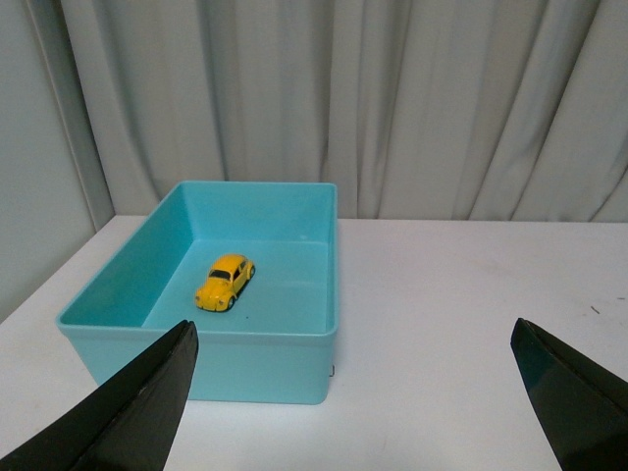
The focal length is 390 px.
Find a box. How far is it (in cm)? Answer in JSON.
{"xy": [246, 368], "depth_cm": 34.5}
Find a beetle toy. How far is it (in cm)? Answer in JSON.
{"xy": [224, 281], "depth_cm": 47.2}
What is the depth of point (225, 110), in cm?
59.1
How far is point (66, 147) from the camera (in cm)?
57.3
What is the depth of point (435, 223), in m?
0.684
